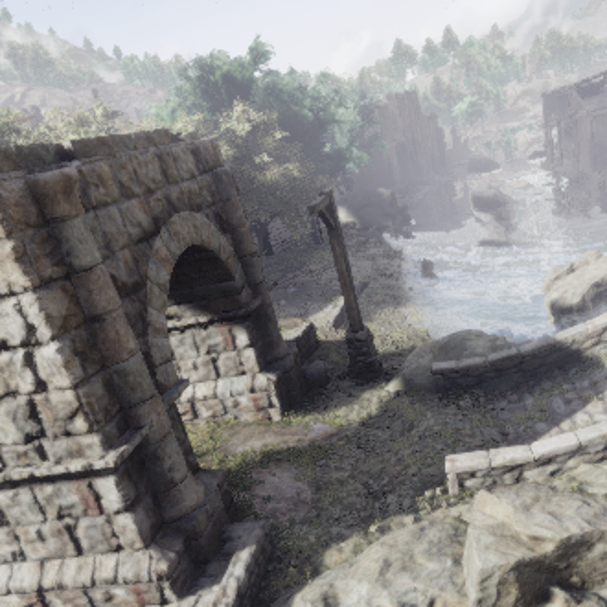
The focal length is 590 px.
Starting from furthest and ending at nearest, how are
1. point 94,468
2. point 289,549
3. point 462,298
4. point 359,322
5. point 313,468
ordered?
point 462,298
point 359,322
point 313,468
point 289,549
point 94,468

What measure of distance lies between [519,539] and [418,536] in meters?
1.65

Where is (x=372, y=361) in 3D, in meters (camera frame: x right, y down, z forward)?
(1.82, 1.52, 14.90)

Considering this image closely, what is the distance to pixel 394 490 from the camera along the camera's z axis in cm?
989

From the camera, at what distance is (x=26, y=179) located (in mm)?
7297

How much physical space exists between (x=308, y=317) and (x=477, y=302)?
7415 mm

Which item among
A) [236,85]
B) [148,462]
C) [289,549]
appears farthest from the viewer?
[236,85]

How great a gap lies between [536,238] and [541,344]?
28604mm

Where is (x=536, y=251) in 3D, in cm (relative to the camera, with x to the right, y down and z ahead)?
(1379, -302, 3368)

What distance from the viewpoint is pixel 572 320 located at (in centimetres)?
1837

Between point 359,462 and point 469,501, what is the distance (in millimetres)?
2610

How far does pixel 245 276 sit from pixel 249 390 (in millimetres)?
2520

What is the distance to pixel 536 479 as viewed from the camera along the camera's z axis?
8.80 metres

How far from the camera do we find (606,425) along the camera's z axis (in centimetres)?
851

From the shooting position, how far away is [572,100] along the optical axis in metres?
66.4

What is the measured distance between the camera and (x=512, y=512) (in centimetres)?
783

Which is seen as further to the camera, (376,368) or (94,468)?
(376,368)

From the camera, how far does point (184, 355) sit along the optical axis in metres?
13.5

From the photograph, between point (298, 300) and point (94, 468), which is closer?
point (94, 468)

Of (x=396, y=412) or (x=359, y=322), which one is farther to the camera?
(x=359, y=322)

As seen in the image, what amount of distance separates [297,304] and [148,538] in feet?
55.1

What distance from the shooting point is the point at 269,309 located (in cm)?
1363

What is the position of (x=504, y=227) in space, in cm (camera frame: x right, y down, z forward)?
(1447, -533, 4110)
